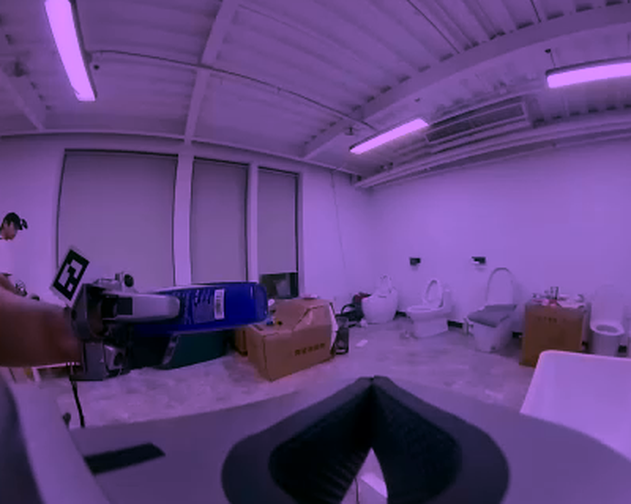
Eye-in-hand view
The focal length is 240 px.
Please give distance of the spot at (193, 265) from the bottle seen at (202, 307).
11.3 ft

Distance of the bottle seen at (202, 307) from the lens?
0.8 ft

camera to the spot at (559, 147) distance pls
5.9 ft

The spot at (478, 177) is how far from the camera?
9.3 ft

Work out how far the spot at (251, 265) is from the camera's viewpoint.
11.7 ft

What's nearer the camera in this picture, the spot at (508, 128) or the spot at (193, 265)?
The spot at (508, 128)

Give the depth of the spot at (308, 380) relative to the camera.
7.0 ft

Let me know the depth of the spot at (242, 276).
11.9 ft

